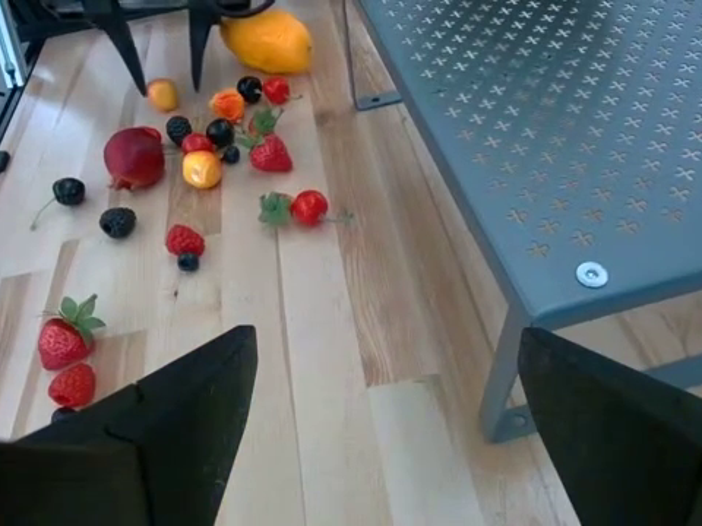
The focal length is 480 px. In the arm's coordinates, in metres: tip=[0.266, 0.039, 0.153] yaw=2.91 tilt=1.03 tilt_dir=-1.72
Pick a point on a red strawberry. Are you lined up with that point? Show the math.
Red strawberry: pixel (72, 389)
Going straight down, the gripper lands at: (411, 504)
Gap right in the image ≈ -0.197 m
Gap up in the image ≈ 0.064 m
Image right, in the arm's axes = (cos(yaw), sin(yaw)) = (cos(2.91), sin(2.91)) = (-0.973, 0.230)
Image up, in the arm's axes = (-sin(yaw), cos(yaw)) = (-0.230, -0.973)
Move = gap right × image right + gap up × image up = -0.197 × (-0.973, 0.230) + 0.064 × (-0.230, -0.973) = (0.177, -0.108) m
Goal = tip + move = (0.266, 0.039) + (0.177, -0.108) = (0.443, -0.069) m
Distance to move = √(0.177² + (-0.108)²) = 0.207 m
Lined up (within 0.02 m)? 0.207 ≥ 0.02, so no
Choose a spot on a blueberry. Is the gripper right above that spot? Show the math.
Blueberry: pixel (189, 262)
Going straight down, the gripper lands at: (411, 504)
Gap right in the image ≈ -0.145 m
Gap up in the image ≈ 0.160 m
Image right, in the arm's axes = (cos(yaw), sin(yaw)) = (cos(2.91), sin(2.91)) = (-0.973, 0.230)
Image up, in the arm's axes = (-sin(yaw), cos(yaw)) = (-0.230, -0.973)
Move = gap right × image right + gap up × image up = -0.145 × (-0.973, 0.230) + 0.160 × (-0.230, -0.973) = (0.104, -0.189) m
Goal = tip + move = (0.266, 0.039) + (0.104, -0.189) = (0.370, -0.150) m
Distance to move = √(0.104² + (-0.189)²) = 0.216 m
Lined up (within 0.02 m)? 0.216 ≥ 0.02, so no
